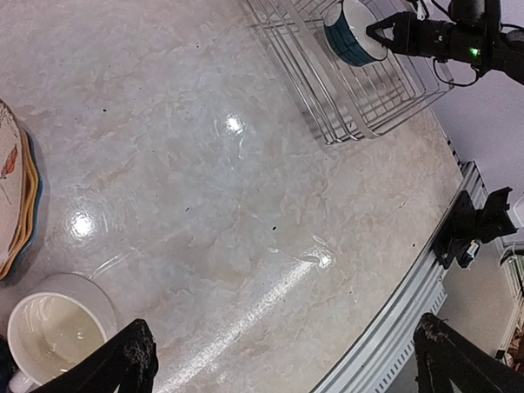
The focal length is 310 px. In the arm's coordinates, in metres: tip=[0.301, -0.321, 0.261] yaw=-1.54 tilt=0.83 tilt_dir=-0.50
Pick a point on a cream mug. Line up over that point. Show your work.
Cream mug: pixel (64, 319)
Going straight down, the gripper lands at: (170, 280)
Error right in the picture: about -0.120 m
Error up in the picture: about -0.047 m
Picture right, in the arm's axes = (cos(yaw), sin(yaw)) = (cos(-1.54), sin(-1.54)) = (0.031, -1.000)
Picture up, in the arm's axes = (-sin(yaw), cos(yaw)) = (1.000, 0.031)
Move = error right * picture right + error up * picture up = -0.120 * (0.031, -1.000) + (-0.047) * (1.000, 0.031) = (-0.051, 0.119) m
New position = tip + move = (0.301, -0.321) + (-0.051, 0.119) = (0.250, -0.202) m
Distance to move = sqrt((-0.051)^2 + 0.119^2) = 0.129 m
Lined up already (within 0.02 m)? 0.129 >= 0.02, so no
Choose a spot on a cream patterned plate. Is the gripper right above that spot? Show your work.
Cream patterned plate: pixel (12, 186)
Going straight down, the gripper lands at: (170, 280)
Error right in the picture: about -0.166 m
Error up in the picture: about 0.078 m
Picture right, in the arm's axes = (cos(yaw), sin(yaw)) = (cos(-1.54), sin(-1.54)) = (0.031, -1.000)
Picture up, in the arm's axes = (-sin(yaw), cos(yaw)) = (1.000, 0.031)
Move = error right * picture right + error up * picture up = -0.166 * (0.031, -1.000) + 0.078 * (1.000, 0.031) = (0.073, 0.168) m
New position = tip + move = (0.301, -0.321) + (0.073, 0.168) = (0.374, -0.153) m
Distance to move = sqrt(0.073^2 + 0.168^2) = 0.183 m
Lined up (within 0.02 m)? 0.183 >= 0.02, so no
